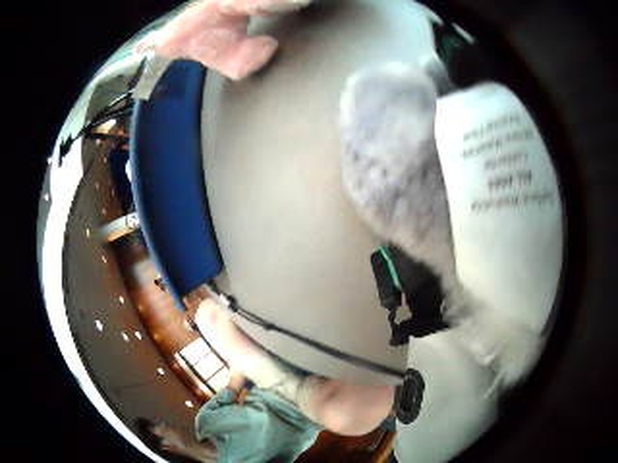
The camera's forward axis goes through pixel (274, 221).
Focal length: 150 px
Q1. What distance separates the spot at (194, 244) from the camera?
Options: 4.0 inches | 8.5 inches
A1. 8.5 inches

Q2. What's the camera depth reading for the spot at (298, 292)?
Options: 5.8 inches | 9.0 inches | 3.7 inches
A2. 5.8 inches

Q3. From where this photo was taken, how far away is the spot at (250, 340)?
Options: 7.5 inches | 27.5 inches | 14.4 inches
A3. 14.4 inches

Q4. Could you estimate how far the spot at (250, 259) is from the camera?
Options: 15.0 inches | 7.4 inches
A4. 7.4 inches

Q5. Depth estimate for the spot at (209, 319), please.
Options: 8.8 inches | 15.6 inches
A5. 15.6 inches

Q6. Is the spot at (271, 184) at less than 3 inches from the camera?
Options: Yes | No
A6. No

Q7. How much distance separates the camera from the spot at (203, 265)?
Options: 9.1 inches | 5.0 inches
A7. 9.1 inches

